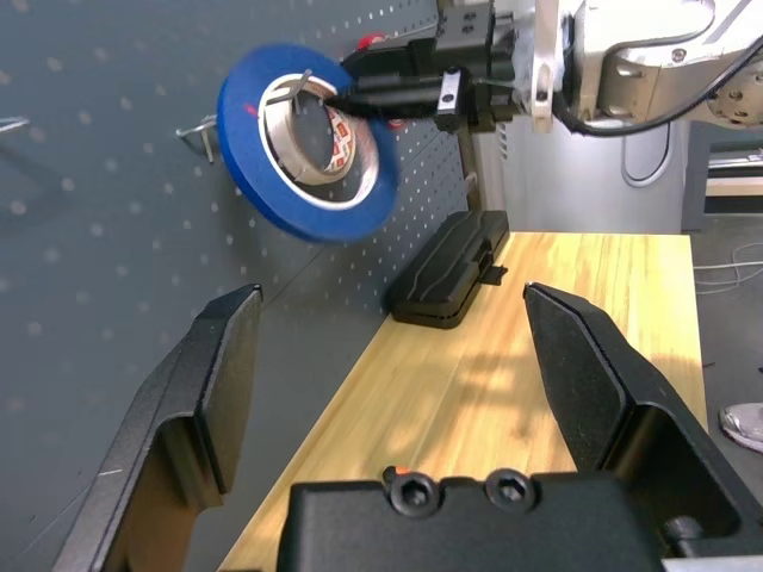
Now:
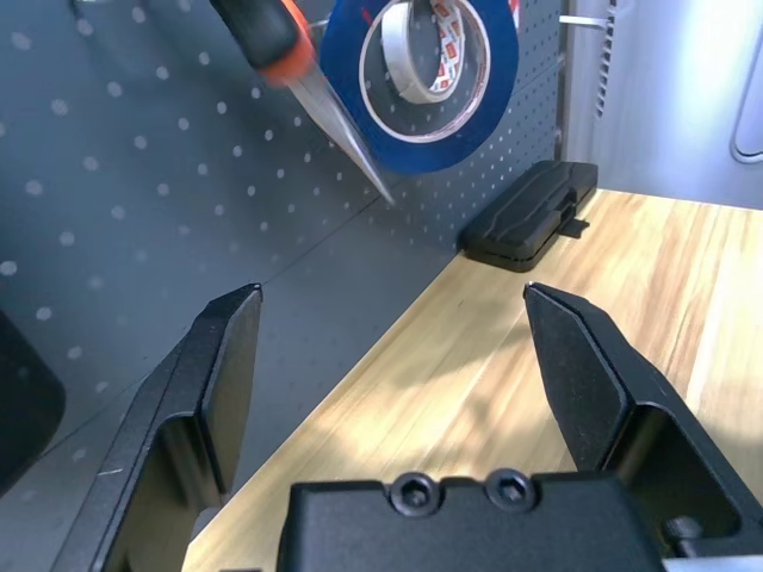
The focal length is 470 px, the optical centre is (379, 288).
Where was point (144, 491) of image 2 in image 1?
on the gripper
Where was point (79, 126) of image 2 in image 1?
out of view
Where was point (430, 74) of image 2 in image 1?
[326, 154]
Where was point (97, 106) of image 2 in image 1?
out of view
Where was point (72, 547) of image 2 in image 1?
on the gripper
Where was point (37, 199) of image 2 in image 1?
out of view
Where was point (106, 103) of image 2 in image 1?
out of view
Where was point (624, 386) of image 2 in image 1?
on the gripper
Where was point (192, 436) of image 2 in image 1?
on the gripper
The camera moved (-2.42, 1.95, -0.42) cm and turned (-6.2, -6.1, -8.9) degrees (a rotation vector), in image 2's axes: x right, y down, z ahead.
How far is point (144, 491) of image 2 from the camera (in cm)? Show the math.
Match in image 1: it moves with the camera, so can't triangulate
Estimated depth ~ 7.0 cm
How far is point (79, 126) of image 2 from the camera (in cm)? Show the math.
Match in image 1: out of view, so can't triangulate
Estimated depth ~ 17.6 cm
